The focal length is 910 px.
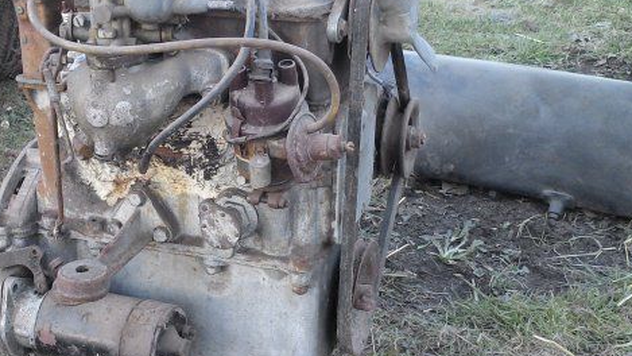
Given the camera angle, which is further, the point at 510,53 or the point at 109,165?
the point at 510,53

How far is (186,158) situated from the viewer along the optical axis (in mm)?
2184

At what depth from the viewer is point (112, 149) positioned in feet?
6.68

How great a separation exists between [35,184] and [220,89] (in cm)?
76

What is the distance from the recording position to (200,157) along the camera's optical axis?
7.13 ft

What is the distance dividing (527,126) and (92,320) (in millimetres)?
1986

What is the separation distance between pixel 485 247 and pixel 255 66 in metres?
1.70

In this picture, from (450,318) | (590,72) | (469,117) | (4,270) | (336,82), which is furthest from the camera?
(590,72)

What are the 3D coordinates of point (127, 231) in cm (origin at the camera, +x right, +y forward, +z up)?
(-46, 220, -13)

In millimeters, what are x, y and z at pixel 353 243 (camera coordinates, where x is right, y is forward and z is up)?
(95, 2316, -167)

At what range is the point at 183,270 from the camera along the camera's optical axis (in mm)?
2348

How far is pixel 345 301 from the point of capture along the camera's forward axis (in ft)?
7.68

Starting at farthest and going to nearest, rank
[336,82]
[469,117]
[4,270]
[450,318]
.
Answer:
[469,117] → [450,318] → [4,270] → [336,82]

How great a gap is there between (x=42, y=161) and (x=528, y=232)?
6.42 feet

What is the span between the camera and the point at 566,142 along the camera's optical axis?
3490mm

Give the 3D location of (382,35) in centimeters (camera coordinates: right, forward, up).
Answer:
(16, 230, 36)

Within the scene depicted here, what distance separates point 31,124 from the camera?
13.6 feet

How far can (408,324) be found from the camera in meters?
2.89

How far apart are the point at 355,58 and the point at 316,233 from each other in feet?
1.44

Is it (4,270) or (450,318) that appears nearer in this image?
(4,270)

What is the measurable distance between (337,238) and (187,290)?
0.42m

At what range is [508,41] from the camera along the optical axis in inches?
204

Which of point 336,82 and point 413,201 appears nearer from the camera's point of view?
point 336,82
